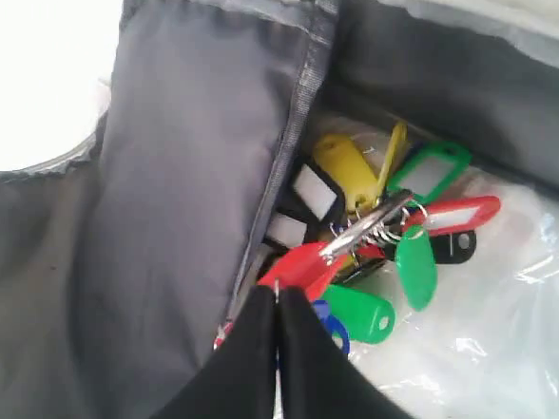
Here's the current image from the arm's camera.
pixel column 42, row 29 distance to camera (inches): 16.3
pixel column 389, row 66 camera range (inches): 8.4
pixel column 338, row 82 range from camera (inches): 9.8
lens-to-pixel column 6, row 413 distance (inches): 10.1
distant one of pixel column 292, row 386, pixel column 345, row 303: pixel column 345, row 303
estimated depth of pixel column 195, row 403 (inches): 2.7
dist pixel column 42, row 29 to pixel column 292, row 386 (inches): 17.4
